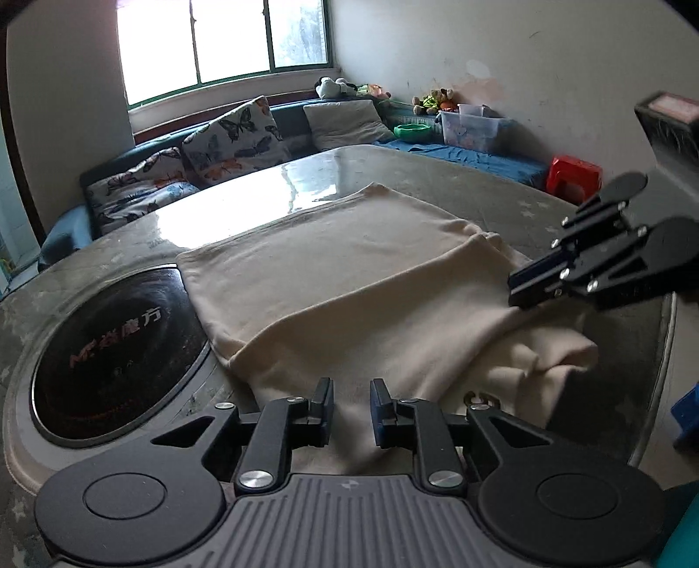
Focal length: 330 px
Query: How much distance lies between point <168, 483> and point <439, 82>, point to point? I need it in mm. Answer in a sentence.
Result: The vector from point <168, 483> to point <439, 82> has a length of 2674 mm.
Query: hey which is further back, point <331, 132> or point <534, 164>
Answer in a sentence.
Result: Comparing point <331, 132> with point <534, 164>, the object at greater depth is point <331, 132>.
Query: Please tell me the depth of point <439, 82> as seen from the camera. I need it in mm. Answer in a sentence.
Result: The distance between the camera and point <439, 82> comes out to 1961 mm.
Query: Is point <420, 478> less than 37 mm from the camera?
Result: No.
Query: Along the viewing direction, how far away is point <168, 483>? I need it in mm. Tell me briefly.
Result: Looking through the camera, point <168, 483> is about 52 mm away.
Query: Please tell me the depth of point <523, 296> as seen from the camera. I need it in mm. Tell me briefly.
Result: The picture puts point <523, 296> at a depth of 202 mm.
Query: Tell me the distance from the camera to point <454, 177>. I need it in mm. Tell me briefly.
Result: The range from the camera to point <454, 177> is 493 mm.
